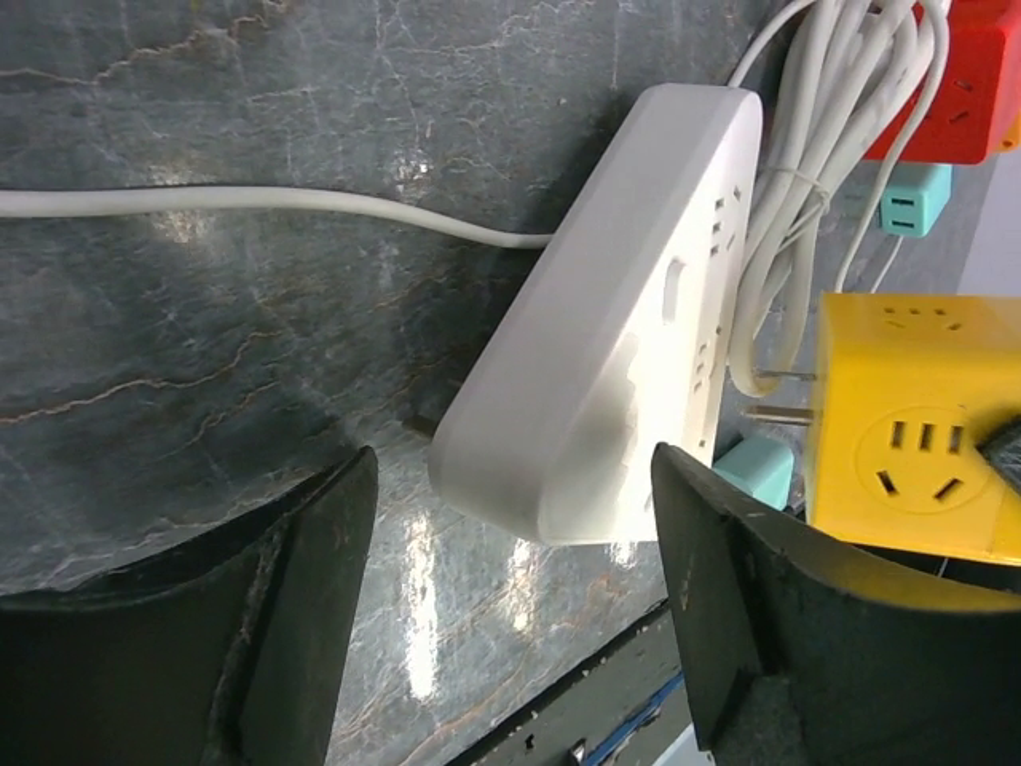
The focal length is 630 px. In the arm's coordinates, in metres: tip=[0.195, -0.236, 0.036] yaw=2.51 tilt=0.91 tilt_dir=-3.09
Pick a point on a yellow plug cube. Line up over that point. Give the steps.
Yellow plug cube: at (919, 371)
Spot straight below the gripper: (512, 463)
Offset right in the image ≈ 0.077 m
Offset up in the image ≈ 0.020 m
Image right, in the arm's axes = (cos(yaw), sin(yaw)) = (cos(2.51), sin(2.51)) = (-0.807, 0.590)
Image up, in the arm's axes = (-sin(yaw), cos(yaw)) = (-0.590, -0.807)
Move = offset right × image right + offset up × image up = 0.077 × (-0.807, 0.590) + 0.020 × (-0.590, -0.807) = (-0.074, 0.029) m
Goal = tip + move = (0.195, -0.236) + (-0.074, 0.029) = (0.121, -0.207) m
Distance to move = √((-0.074)² + 0.029²) = 0.079 m
Lined up before the move (within 0.02 m)? 0.079 ≥ 0.02, so no
